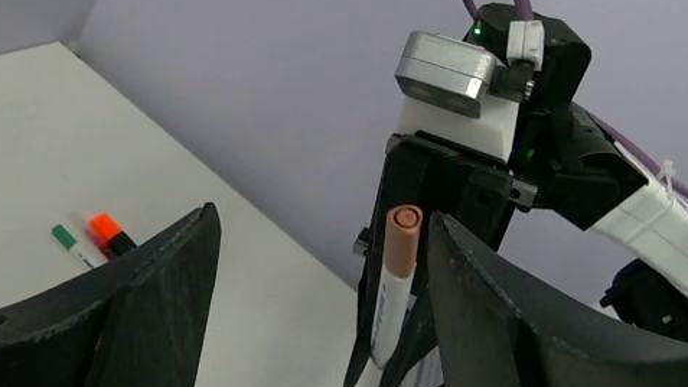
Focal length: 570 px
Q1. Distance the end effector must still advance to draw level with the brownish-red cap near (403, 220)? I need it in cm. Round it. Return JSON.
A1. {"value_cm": 3}

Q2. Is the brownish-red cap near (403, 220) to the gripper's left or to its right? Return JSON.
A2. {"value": "right"}

